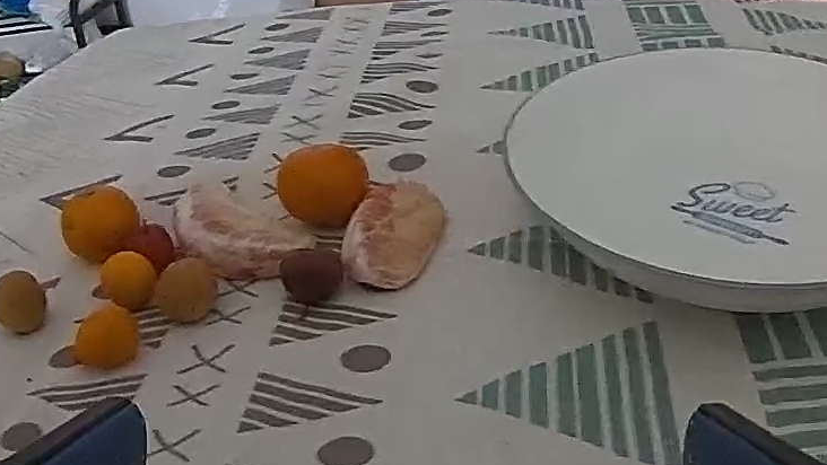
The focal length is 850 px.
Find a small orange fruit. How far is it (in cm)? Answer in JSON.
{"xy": [320, 181], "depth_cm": 37.1}
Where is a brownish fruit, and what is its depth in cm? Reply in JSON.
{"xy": [189, 282], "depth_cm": 33.0}
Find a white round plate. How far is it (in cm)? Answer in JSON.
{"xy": [728, 181], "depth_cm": 36.9}
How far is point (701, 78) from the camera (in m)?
0.407
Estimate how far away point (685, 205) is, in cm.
35.7
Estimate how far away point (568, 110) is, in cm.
39.0
